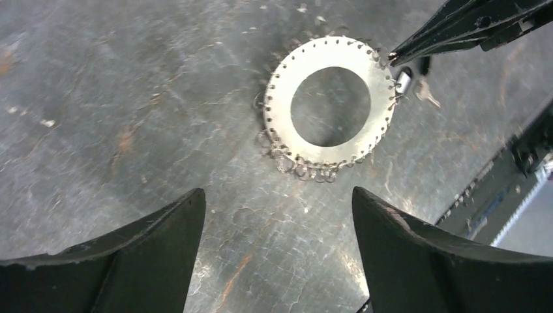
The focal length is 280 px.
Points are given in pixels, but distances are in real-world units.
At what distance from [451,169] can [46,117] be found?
0.492 meters

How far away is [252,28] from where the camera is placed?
0.290 metres

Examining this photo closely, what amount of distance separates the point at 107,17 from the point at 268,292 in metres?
0.311

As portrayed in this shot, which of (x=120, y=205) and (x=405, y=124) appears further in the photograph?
(x=405, y=124)

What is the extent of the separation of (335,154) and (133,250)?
265mm

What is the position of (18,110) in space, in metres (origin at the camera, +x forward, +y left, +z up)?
(0.219, 0.206, 0.037)

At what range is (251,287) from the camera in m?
0.304

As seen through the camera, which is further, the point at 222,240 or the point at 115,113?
the point at 222,240

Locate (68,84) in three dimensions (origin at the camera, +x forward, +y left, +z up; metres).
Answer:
(0.231, 0.176, 0.060)

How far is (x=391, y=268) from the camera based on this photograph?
9.6 centimetres

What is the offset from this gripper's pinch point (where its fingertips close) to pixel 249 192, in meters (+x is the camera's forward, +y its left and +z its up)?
(0.149, 0.031, -0.019)

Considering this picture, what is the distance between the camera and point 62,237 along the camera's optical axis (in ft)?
0.770

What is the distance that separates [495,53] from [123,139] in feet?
1.804

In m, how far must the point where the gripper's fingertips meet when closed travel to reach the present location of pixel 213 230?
0.161

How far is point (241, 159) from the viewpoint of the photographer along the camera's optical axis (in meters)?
0.293

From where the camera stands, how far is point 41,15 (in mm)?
222

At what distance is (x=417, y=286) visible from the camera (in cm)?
7.8

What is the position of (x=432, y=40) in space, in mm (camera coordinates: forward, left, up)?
(238, -128, 99)

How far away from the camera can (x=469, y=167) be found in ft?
1.441

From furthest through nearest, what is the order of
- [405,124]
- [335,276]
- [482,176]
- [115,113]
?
[482,176] > [405,124] > [335,276] > [115,113]

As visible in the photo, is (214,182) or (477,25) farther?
(214,182)

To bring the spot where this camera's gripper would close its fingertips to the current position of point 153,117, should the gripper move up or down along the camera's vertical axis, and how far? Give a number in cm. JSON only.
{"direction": "up", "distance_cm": 5.6}

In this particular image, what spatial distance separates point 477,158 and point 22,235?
57.1 centimetres

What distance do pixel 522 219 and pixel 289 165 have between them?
0.478 meters

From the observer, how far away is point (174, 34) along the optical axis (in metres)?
0.261

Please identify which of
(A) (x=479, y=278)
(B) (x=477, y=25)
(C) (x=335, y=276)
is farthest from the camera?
(C) (x=335, y=276)

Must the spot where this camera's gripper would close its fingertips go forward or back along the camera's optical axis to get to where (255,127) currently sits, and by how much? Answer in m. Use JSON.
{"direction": "forward", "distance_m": 0.148}
